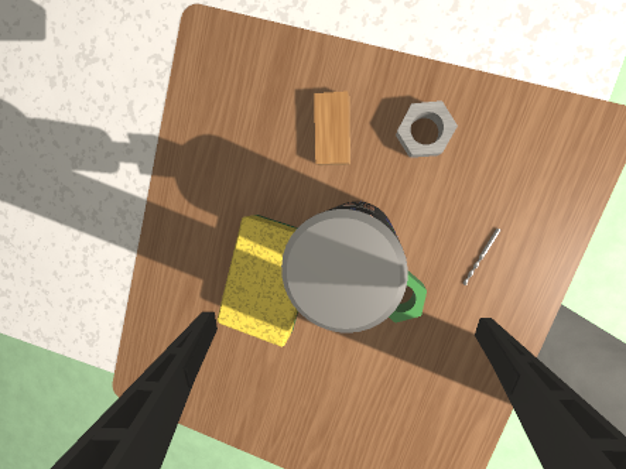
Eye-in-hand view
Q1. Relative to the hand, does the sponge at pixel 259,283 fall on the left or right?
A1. Left

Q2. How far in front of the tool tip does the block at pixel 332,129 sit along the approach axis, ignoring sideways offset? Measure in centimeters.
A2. 16.4 centimetres

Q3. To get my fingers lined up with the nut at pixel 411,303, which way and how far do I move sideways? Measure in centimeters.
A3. Right: 6.5 centimetres

